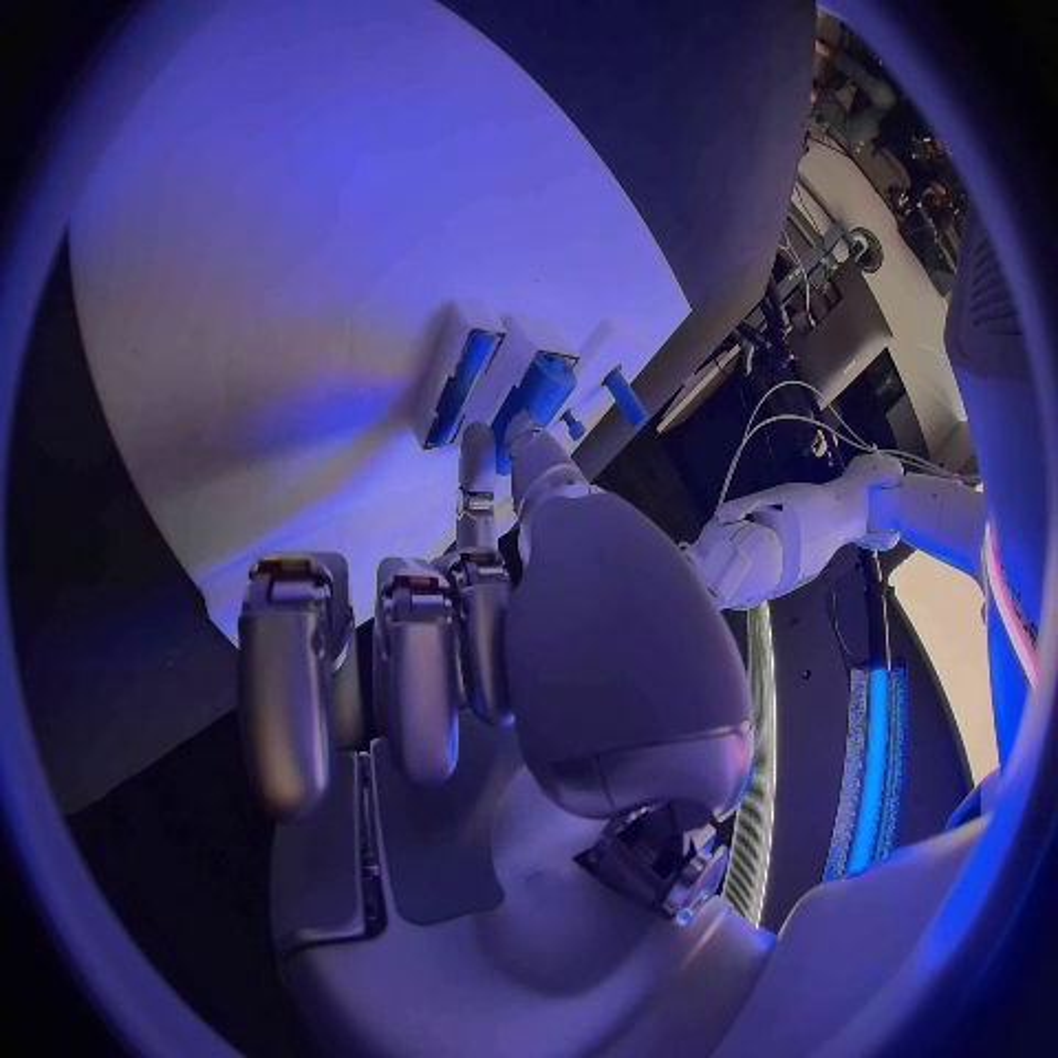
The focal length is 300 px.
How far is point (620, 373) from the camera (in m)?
0.221
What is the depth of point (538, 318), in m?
0.129
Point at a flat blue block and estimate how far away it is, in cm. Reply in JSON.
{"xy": [466, 382], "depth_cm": 11.3}
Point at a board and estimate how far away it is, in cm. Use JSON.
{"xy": [333, 265], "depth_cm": 5.6}
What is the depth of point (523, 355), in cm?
11.5
